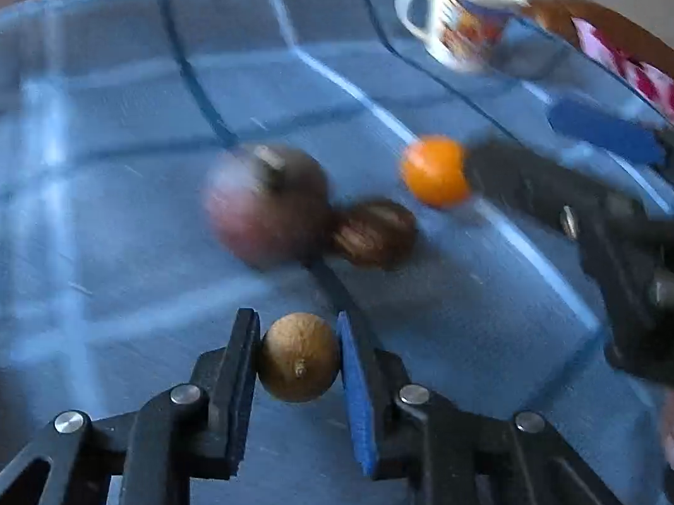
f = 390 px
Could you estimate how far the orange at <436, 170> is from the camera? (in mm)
Looks like 185mm.
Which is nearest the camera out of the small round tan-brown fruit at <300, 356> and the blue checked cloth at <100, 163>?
the small round tan-brown fruit
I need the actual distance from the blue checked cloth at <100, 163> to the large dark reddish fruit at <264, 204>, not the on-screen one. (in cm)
~11cm
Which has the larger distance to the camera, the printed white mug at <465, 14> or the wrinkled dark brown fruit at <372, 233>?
The more distant is the printed white mug.
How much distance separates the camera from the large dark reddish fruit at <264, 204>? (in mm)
Approximately 134mm.
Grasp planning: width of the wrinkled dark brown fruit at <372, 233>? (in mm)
About 35mm.
